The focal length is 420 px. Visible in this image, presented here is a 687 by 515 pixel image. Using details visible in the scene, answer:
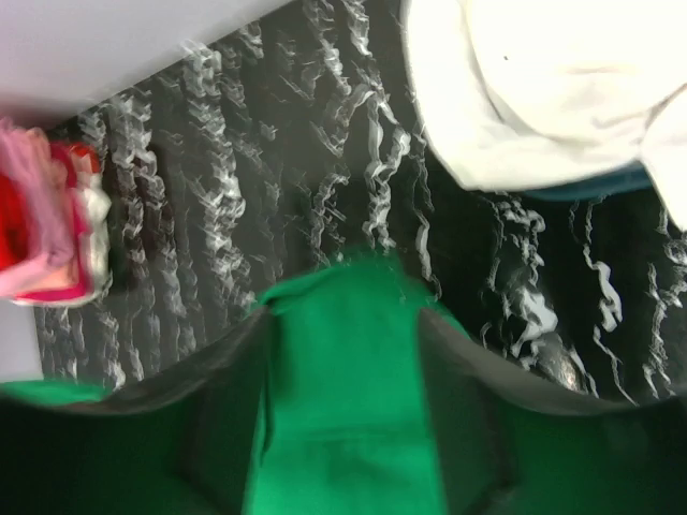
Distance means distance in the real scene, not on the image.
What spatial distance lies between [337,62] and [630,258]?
0.320 meters

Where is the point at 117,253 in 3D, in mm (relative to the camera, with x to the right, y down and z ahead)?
(-344, -13, 624)

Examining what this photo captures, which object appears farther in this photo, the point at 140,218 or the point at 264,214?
the point at 140,218

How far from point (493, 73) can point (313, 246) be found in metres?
0.245

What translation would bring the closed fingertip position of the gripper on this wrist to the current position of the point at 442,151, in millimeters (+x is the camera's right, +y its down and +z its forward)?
(67, -95, 140)

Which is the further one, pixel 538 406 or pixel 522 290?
pixel 522 290

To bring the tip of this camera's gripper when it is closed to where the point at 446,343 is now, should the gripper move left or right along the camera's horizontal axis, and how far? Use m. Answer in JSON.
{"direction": "right", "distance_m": 0.027}

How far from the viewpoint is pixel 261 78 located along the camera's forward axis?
472 mm

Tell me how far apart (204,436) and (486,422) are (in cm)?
5.4

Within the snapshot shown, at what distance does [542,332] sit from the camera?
35.1 centimetres

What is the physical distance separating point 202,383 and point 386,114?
367mm

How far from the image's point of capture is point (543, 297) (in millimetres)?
348

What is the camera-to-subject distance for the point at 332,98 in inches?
16.92

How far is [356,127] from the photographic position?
0.419m

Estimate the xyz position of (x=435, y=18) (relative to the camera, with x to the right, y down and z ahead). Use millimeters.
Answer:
(61, -171, 292)

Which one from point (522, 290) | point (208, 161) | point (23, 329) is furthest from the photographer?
point (23, 329)

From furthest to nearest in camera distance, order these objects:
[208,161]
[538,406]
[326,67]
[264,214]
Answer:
[208,161] > [264,214] > [326,67] > [538,406]

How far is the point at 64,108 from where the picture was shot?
2.038ft

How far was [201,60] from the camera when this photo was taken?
1.687 ft

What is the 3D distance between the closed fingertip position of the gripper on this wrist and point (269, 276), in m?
0.348

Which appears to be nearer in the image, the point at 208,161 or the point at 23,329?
the point at 208,161

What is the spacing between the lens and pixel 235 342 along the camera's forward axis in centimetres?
10.8

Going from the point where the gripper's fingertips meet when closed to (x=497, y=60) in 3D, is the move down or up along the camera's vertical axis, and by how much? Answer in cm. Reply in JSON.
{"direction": "up", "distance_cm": 15.4}

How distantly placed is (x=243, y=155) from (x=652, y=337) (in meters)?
0.435

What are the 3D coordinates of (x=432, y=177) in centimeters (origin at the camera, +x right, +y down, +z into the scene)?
(7.7, -7.8, 38.6)

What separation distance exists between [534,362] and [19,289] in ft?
2.328

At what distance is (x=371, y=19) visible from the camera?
40.3 centimetres
